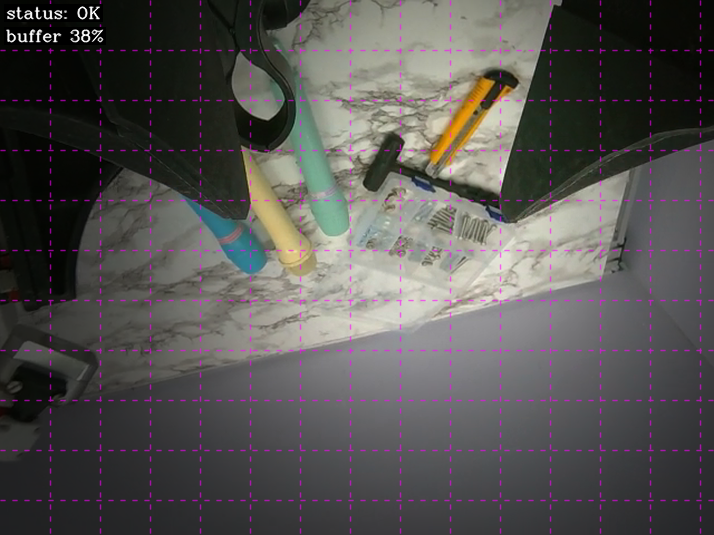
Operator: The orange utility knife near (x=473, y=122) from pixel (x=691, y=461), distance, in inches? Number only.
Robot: 19.4
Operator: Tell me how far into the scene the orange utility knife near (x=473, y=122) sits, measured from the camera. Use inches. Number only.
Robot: 19.6
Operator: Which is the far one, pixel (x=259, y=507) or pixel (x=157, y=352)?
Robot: pixel (x=157, y=352)
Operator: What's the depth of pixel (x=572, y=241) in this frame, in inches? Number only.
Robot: 26.3
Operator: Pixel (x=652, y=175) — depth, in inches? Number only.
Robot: 24.4
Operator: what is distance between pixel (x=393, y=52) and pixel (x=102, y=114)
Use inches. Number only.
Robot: 17.3
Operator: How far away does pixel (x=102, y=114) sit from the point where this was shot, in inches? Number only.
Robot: 2.6
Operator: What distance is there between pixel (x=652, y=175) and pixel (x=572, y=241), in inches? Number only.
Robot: 5.4
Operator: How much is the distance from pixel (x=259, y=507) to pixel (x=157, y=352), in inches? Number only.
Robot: 12.0
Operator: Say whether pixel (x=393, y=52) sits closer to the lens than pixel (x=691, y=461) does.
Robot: yes
